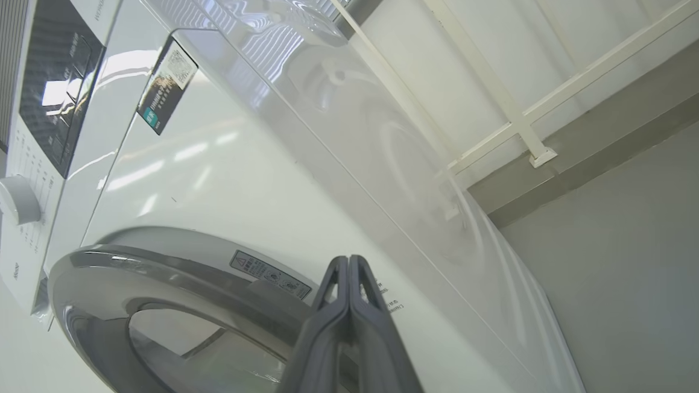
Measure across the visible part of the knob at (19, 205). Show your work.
Actual size: about 4.9 cm
Edge pixels: (7, 177), (27, 223)
Size in pixels = sqrt((27 - 7)^2 + (223 - 177)^2) = 50 px
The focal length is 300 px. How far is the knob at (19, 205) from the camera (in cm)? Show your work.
Depth = focal length * actual size / size in pixels = 300 * 4.9 / 50 = 29.4 cm
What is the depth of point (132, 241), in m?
0.264
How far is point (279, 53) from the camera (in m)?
0.247
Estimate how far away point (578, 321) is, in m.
0.543
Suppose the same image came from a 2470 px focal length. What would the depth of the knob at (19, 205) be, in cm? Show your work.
Depth = focal length * actual size / size in pixels = 2470 * 4.9 / 50 = 242.1 cm
